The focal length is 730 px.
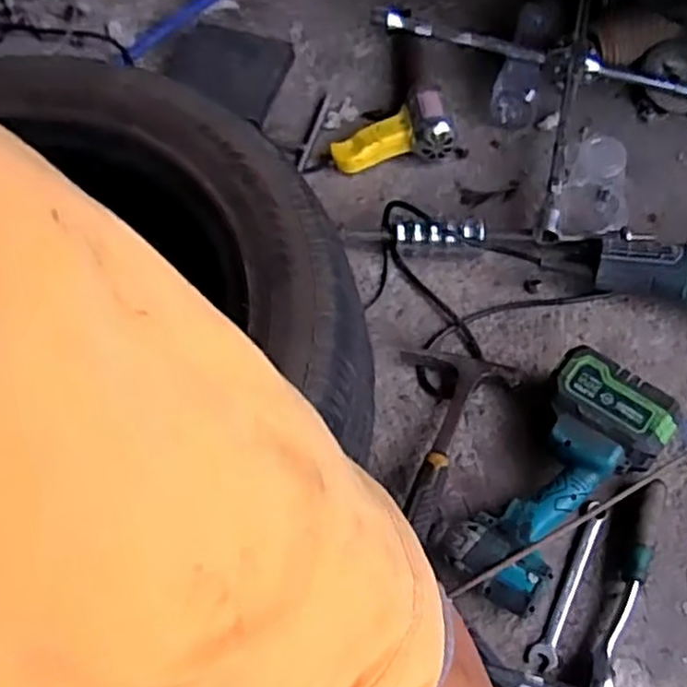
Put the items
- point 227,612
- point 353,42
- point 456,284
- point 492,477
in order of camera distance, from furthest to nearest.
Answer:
point 353,42 → point 456,284 → point 492,477 → point 227,612

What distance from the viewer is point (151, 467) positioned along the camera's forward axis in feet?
0.475

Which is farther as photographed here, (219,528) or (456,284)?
(456,284)

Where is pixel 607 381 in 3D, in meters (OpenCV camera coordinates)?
(0.259, 0.037, 0.691)

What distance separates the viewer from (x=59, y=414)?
0.133m

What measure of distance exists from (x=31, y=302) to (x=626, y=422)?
2.061 feet

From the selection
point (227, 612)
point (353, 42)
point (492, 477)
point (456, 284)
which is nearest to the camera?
point (227, 612)

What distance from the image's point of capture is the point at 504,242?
0.867 meters

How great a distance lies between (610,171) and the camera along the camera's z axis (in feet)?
2.610

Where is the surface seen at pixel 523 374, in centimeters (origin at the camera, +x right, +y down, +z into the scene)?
(19.4, 3.6, 77.2)

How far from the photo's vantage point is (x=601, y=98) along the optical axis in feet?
3.204

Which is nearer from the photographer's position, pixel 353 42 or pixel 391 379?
pixel 391 379

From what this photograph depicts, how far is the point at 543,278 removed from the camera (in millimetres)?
845

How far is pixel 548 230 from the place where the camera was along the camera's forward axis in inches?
32.87

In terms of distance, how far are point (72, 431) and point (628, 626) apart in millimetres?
654

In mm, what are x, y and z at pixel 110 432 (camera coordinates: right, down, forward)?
(-41, 18, 140)

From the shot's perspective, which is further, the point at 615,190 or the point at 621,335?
the point at 615,190

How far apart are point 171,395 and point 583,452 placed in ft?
1.934

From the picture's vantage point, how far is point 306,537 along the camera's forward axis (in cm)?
16.3

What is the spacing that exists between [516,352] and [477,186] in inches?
9.32

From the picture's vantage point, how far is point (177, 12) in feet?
3.782

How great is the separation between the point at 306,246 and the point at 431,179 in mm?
344

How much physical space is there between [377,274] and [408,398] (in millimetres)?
164
